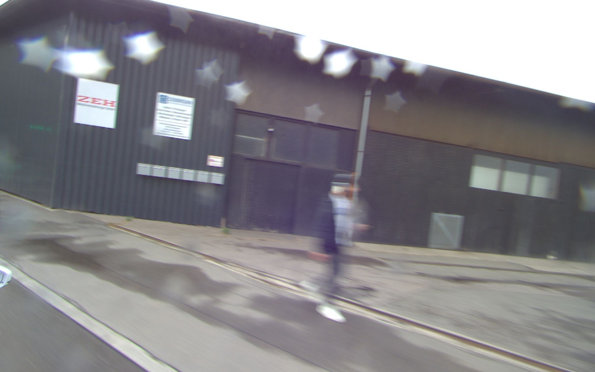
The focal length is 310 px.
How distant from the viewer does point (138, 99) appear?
8844 mm

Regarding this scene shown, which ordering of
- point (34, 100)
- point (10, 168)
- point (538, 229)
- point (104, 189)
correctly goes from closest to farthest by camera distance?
point (104, 189) < point (34, 100) < point (10, 168) < point (538, 229)

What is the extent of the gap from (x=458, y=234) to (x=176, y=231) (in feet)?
32.5

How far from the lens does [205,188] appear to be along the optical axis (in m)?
9.39

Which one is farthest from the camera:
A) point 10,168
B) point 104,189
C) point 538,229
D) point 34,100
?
point 538,229

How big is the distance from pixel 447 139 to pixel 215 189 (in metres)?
8.43

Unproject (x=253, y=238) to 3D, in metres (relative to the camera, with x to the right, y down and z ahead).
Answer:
(-1.36, 1.26, 9.09)

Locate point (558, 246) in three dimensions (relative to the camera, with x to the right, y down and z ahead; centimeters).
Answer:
(1073, 208, 1263)

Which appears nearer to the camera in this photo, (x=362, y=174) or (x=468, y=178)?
(x=362, y=174)

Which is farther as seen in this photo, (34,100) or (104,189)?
(34,100)

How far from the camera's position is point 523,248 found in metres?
12.3

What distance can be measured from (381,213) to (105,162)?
8844mm

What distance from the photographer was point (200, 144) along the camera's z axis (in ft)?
30.6

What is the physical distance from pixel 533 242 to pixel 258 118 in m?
11.9

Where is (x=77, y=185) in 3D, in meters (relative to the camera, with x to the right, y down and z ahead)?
(-6.26, -0.24, 8.64)

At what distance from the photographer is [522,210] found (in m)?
12.2

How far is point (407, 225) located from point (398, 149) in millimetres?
2675

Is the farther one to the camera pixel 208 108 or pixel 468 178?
pixel 468 178

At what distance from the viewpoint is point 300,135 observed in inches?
402

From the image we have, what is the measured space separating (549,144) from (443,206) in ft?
17.6

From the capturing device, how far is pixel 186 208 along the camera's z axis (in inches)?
367

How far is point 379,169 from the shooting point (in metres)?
10.7

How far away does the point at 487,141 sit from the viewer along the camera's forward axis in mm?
11687
